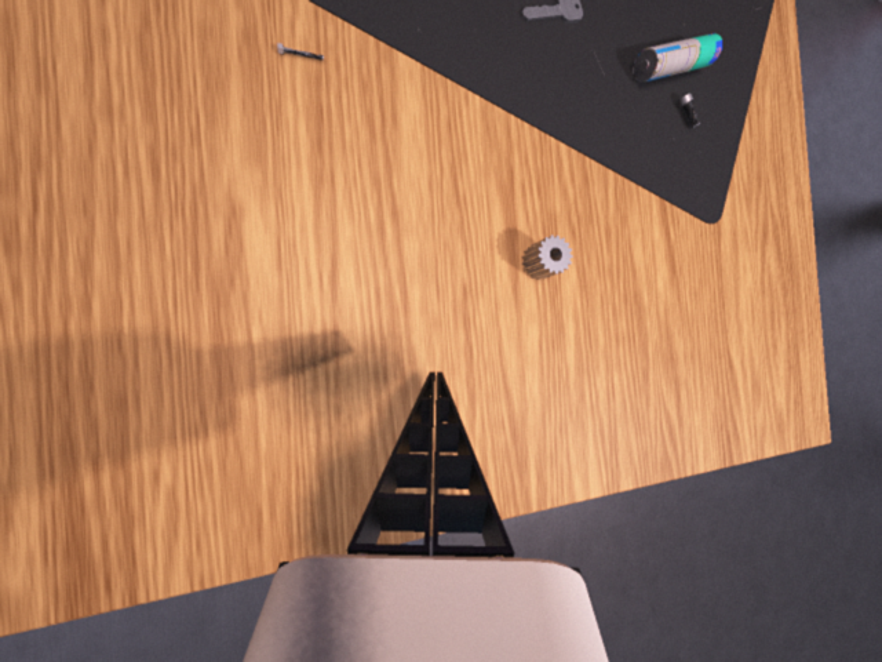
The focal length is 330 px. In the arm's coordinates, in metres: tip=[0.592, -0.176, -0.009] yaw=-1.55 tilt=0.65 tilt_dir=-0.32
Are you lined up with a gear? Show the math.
Gear: pixel (540, 259)
Where the gripper would land if lowered vertically: (417, 372)
Gap right in the picture: about 0.075 m
Gap up in the picture: about 0.074 m
Picture right, in the arm's axes = (cos(yaw), sin(yaw)) = (cos(-1.55), sin(-1.55)) = (0.021, -1.000)
Picture up, in the arm's axes = (-sin(yaw), cos(yaw)) = (1.000, 0.021)
Move = gap right * picture right + gap up * picture up = 0.075 * (0.021, -1.000) + 0.074 * (1.000, 0.021) = (0.076, -0.073) m
New position = tip + move = (0.592, -0.176) + (0.076, -0.073) = (0.668, -0.249) m
Length of the move = sqrt(0.076^2 + (-0.073)^2) = 0.105 m
Lined up (within 0.02 m)? 0.105 >= 0.02, so no
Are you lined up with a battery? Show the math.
Battery: pixel (677, 57)
Where the gripper would land if lowered vertically: (417, 372)
Gap right in the picture: about 0.187 m
Gap up in the picture: about 0.239 m
Picture right, in the arm's axes = (cos(yaw), sin(yaw)) = (cos(-1.55), sin(-1.55)) = (0.021, -1.000)
Picture up, in the arm's axes = (-sin(yaw), cos(yaw)) = (1.000, 0.021)
Move = gap right * picture right + gap up * picture up = 0.187 * (0.021, -1.000) + 0.239 * (1.000, 0.021) = (0.243, -0.182) m
New position = tip + move = (0.592, -0.176) + (0.243, -0.182) = (0.835, -0.358) m
Length of the move = sqrt(0.243^2 + (-0.182)^2) = 0.304 m
Lined up (within 0.02 m)? 0.304 >= 0.02, so no
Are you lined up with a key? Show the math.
Key: pixel (561, 10)
Where the gripper would land if lowered vertically: (417, 372)
Gap right in the picture: about 0.099 m
Gap up in the picture: about 0.266 m
Picture right, in the arm's axes = (cos(yaw), sin(yaw)) = (cos(-1.55), sin(-1.55)) = (0.021, -1.000)
Picture up, in the arm's axes = (-sin(yaw), cos(yaw)) = (1.000, 0.021)
Move = gap right * picture right + gap up * picture up = 0.099 * (0.021, -1.000) + 0.266 * (1.000, 0.021) = (0.268, -0.093) m
New position = tip + move = (0.592, -0.176) + (0.268, -0.093) = (0.860, -0.269) m
Length of the move = sqrt(0.268^2 + (-0.093)^2) = 0.284 m
Lined up (within 0.02 m)? 0.284 >= 0.02, so no
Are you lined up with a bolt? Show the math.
Bolt: pixel (298, 53)
Where the gripper would land if lowered vertically: (417, 372)
Gap right in the picture: about -0.079 m
Gap up in the picture: about 0.190 m
Picture right, in the arm's axes = (cos(yaw), sin(yaw)) = (cos(-1.55), sin(-1.55)) = (0.021, -1.000)
Picture up, in the arm's axes = (-sin(yaw), cos(yaw)) = (1.000, 0.021)
Move = gap right * picture right + gap up * picture up = -0.079 * (0.021, -1.000) + 0.190 * (1.000, 0.021) = (0.188, 0.083) m
New position = tip + move = (0.592, -0.176) + (0.188, 0.083) = (0.780, -0.093) m
Length of the move = sqrt(0.188^2 + 0.083^2) = 0.206 m
Lined up (within 0.02 m)? 0.206 >= 0.02, so no
